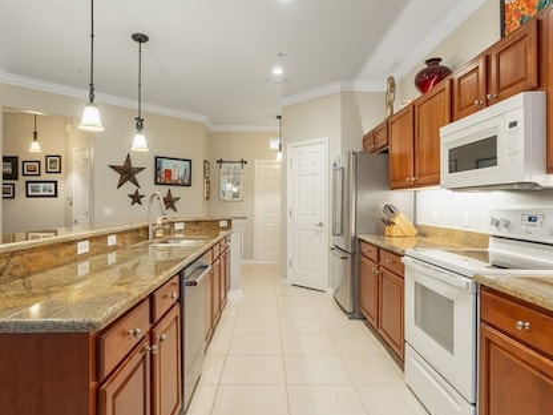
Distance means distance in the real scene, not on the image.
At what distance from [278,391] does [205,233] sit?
2.29 m

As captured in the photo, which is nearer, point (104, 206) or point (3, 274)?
point (3, 274)

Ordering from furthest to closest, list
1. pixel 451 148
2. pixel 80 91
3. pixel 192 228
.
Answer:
pixel 80 91, pixel 192 228, pixel 451 148

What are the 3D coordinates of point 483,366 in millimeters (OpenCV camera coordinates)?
(930, 716, 1575)

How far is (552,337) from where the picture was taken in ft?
3.91

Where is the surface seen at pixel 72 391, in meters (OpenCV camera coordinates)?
(-0.57, 0.51, 0.97)

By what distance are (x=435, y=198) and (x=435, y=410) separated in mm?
1949

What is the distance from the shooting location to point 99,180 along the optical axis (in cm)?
527

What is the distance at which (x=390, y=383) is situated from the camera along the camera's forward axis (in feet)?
7.92

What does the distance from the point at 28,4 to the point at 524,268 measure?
402 cm

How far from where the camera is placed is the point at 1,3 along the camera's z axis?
287 centimetres

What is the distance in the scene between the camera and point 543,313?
48.8 inches

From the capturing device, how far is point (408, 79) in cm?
405

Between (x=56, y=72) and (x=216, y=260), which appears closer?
(x=216, y=260)

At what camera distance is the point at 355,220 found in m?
3.65

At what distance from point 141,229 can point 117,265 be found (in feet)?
4.02

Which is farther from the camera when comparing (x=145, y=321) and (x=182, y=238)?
(x=182, y=238)

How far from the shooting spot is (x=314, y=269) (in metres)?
4.95

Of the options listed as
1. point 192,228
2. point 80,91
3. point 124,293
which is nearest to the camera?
point 124,293

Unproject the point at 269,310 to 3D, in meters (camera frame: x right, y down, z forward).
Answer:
(-0.09, 1.19, 4.04)

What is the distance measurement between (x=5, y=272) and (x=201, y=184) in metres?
5.05

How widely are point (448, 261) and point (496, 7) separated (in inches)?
76.9

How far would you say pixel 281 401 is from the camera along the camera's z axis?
86.2 inches
